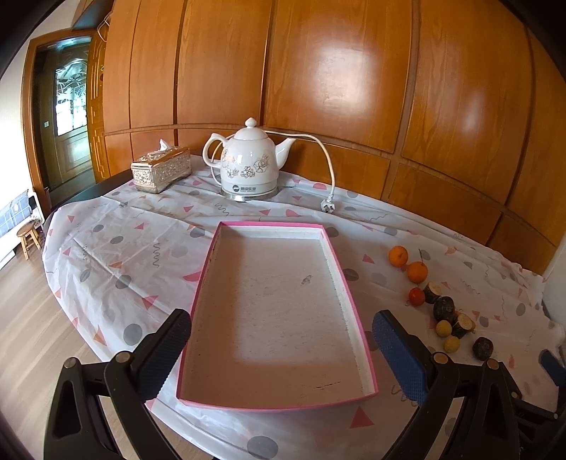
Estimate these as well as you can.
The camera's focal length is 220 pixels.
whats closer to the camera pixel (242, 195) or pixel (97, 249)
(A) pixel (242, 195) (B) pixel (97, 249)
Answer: B
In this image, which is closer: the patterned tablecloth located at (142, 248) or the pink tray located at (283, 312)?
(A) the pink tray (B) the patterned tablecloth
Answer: A
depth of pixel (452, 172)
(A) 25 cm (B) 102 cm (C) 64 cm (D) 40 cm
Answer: D
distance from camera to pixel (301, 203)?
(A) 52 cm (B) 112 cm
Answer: A
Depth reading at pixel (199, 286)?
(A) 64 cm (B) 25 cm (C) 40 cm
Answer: B
